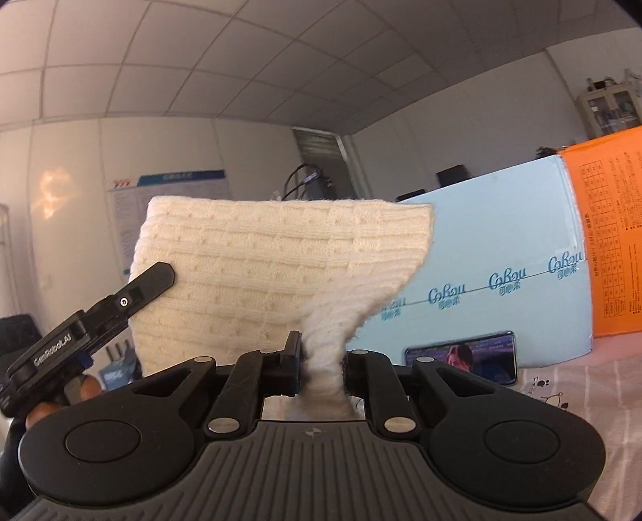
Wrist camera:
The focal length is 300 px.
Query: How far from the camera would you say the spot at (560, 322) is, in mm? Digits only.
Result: 289
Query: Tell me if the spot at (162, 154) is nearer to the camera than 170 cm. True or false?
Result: false
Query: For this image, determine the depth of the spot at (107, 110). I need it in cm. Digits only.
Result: 184.8
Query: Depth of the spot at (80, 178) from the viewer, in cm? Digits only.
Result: 173.9
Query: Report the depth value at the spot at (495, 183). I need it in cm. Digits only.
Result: 31.4
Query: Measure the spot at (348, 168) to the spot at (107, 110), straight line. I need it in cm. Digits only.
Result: 332.9
